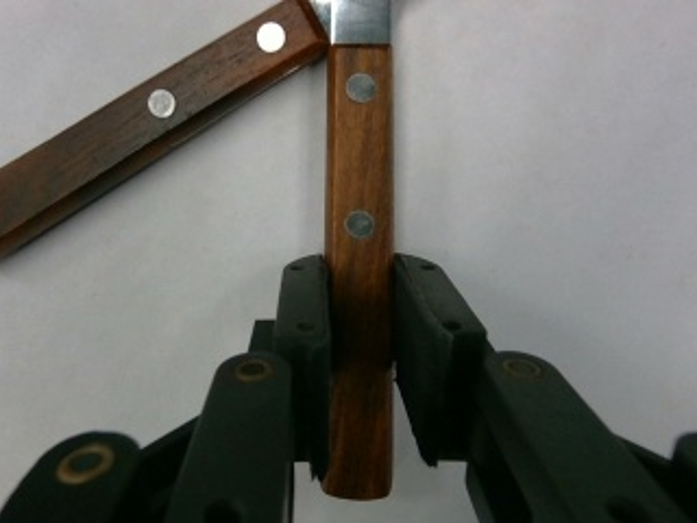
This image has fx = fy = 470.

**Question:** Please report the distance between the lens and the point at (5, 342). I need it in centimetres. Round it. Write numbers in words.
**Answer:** eleven centimetres

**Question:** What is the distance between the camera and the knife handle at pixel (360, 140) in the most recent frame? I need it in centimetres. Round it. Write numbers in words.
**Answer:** nine centimetres

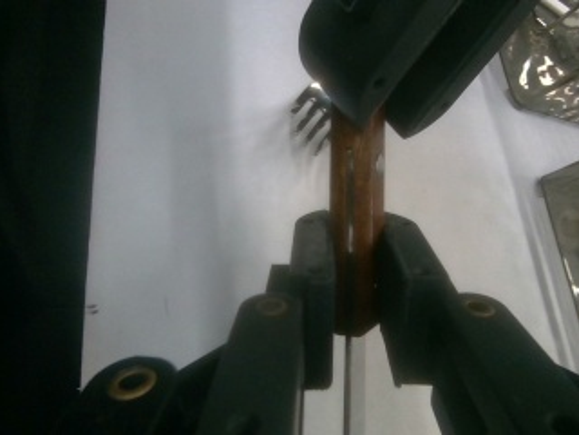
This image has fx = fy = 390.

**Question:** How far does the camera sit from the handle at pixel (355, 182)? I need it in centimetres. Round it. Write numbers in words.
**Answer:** eight centimetres

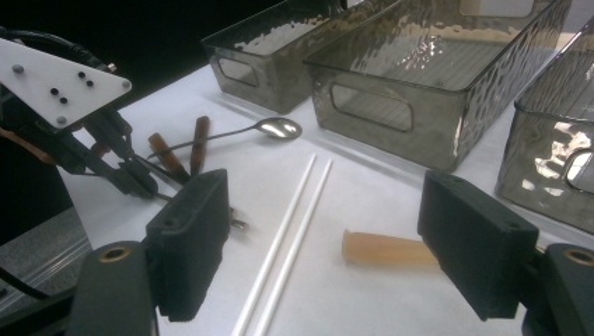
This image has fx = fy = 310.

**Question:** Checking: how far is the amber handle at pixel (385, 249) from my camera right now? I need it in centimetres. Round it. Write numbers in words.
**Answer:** twenty centimetres

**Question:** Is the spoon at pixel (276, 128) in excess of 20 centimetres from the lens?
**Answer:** yes

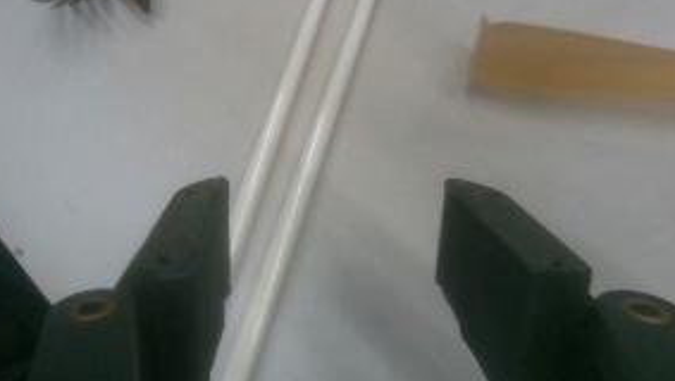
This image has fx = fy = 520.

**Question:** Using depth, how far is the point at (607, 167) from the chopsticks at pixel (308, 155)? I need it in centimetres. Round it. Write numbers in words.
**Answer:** nine centimetres

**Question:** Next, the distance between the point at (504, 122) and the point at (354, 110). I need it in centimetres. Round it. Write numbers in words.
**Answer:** five centimetres

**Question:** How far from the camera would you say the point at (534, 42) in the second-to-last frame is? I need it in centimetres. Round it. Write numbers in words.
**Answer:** twenty-seven centimetres

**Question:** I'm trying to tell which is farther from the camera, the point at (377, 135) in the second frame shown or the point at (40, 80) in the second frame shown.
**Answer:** the point at (40, 80) in the second frame shown

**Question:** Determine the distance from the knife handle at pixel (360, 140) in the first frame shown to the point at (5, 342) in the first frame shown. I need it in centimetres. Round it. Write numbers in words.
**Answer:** ten centimetres

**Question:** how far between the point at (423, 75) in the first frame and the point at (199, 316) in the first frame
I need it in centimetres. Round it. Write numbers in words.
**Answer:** eight centimetres

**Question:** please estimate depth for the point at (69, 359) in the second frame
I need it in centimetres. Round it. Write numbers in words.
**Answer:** eleven centimetres

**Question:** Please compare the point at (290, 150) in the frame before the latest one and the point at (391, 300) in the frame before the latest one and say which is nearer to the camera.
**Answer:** the point at (391, 300) in the frame before the latest one

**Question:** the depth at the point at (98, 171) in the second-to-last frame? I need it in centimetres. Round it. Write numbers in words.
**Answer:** twenty-seven centimetres

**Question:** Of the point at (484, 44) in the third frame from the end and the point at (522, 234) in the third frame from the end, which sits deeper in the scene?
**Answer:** the point at (522, 234) in the third frame from the end

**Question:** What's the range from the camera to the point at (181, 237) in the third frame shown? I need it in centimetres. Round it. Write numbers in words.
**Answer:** seven centimetres

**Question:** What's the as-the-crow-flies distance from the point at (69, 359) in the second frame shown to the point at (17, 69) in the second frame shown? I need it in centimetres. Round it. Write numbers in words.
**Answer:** nine centimetres

